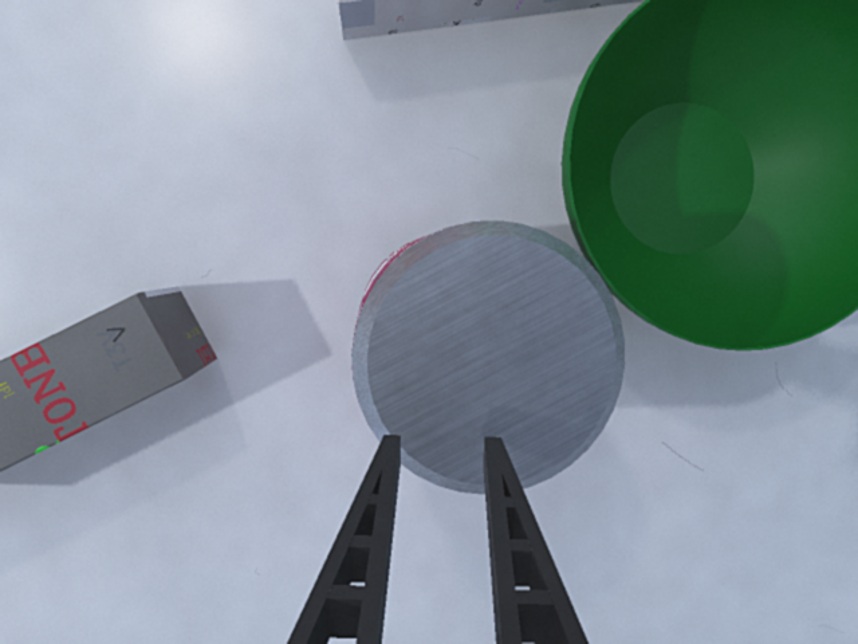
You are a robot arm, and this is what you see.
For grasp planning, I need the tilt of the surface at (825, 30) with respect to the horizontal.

68 degrees.

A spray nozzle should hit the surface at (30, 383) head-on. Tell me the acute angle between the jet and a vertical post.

0 degrees.

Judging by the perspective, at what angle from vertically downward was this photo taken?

7 degrees.

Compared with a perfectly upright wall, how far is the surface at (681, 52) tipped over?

42 degrees.

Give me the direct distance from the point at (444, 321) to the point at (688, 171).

17 centimetres.

